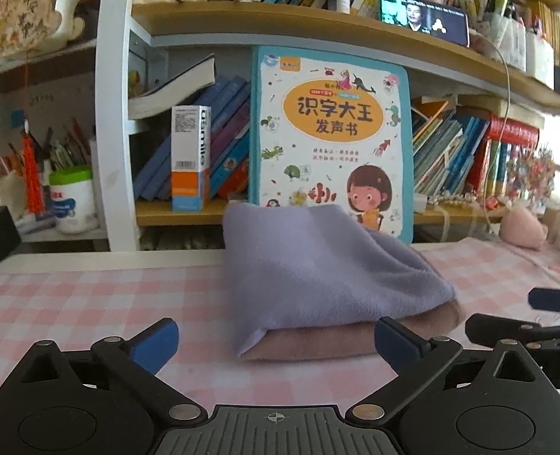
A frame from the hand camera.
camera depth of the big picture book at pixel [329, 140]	412 millimetres
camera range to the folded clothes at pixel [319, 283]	223 millimetres
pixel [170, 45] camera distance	425 millimetres
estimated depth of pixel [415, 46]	405 millimetres
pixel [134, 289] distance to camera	302 millimetres
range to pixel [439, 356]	80 millimetres
